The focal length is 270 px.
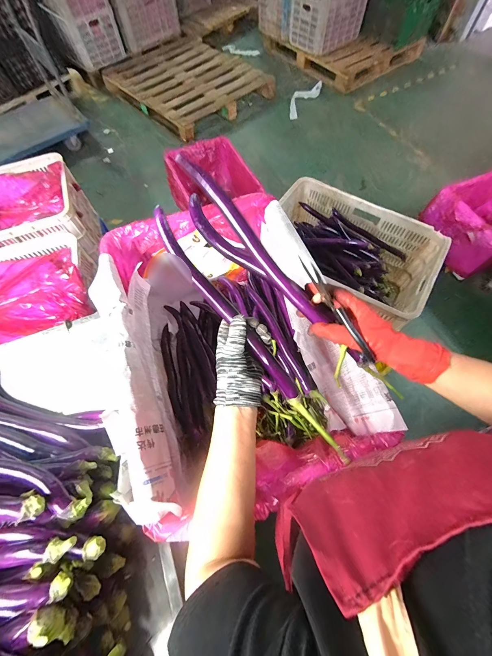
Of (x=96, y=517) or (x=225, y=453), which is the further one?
(x=96, y=517)

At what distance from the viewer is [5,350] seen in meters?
0.603

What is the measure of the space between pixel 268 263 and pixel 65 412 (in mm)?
512

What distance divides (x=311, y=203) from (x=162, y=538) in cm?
114.2

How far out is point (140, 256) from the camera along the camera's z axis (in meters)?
0.671

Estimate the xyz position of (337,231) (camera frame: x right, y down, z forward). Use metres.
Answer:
(0.347, -0.365, 1.019)

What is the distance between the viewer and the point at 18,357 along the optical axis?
0.592 m

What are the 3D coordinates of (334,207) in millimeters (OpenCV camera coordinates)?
(344, -473, 1052)

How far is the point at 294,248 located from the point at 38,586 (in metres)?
0.637

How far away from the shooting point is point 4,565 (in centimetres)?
33.4

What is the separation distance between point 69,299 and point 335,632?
95.7cm

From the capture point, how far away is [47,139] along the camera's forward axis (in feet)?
6.376

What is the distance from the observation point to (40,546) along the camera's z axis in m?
0.336

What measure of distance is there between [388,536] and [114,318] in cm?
50.6

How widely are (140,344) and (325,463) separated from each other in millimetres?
426

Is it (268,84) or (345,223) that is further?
(268,84)

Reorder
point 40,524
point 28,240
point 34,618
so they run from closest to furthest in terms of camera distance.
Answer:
point 34,618
point 40,524
point 28,240

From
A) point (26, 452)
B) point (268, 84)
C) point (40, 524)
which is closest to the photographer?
point (40, 524)

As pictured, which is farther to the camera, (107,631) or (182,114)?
(182,114)

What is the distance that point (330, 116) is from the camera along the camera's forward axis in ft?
6.948

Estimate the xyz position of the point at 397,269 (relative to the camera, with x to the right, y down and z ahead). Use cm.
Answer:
(61.7, -24.0, 110.0)

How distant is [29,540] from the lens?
0.344 metres

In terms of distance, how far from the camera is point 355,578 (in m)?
0.185
